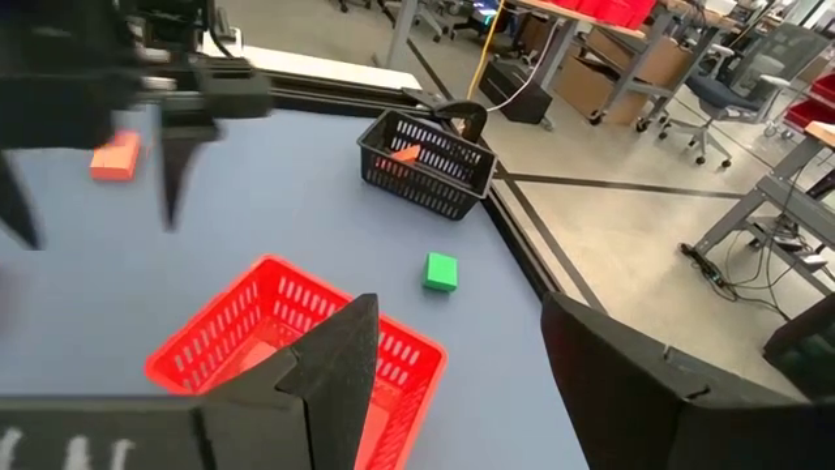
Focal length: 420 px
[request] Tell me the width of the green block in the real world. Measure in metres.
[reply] ~0.033 m
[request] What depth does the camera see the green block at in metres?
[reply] ~0.398 m
